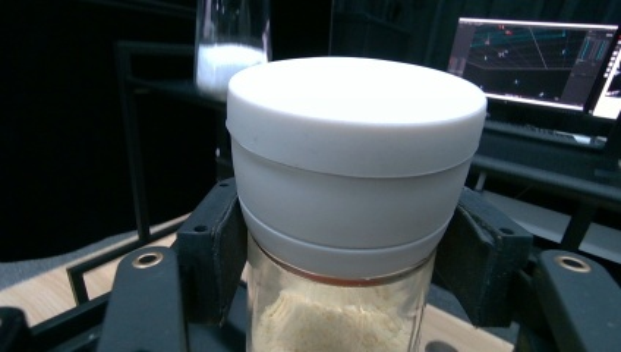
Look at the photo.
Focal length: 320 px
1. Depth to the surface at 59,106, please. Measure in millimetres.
1038 mm.
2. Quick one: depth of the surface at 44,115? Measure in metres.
1.02 m.
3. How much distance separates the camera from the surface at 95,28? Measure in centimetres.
103 cm.
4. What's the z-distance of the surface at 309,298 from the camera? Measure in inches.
3 in.
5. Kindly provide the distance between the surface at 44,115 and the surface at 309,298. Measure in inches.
51 in.
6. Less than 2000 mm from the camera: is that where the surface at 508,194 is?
Yes.
